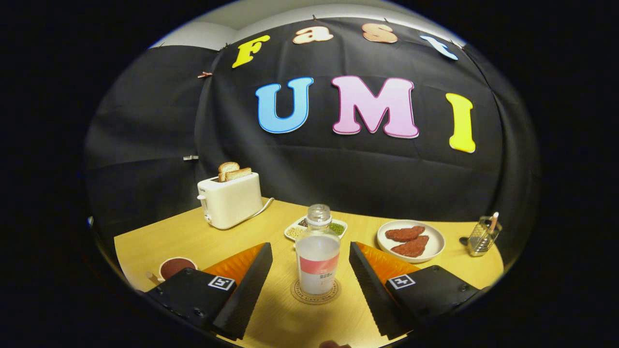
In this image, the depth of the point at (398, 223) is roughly 40.5 centimeters.
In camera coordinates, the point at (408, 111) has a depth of 46.4 centimeters.
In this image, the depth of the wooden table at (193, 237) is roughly 35.7 centimeters.
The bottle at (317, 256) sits 15.3 centimeters from the camera.
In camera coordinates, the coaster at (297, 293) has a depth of 20.4 centimeters.
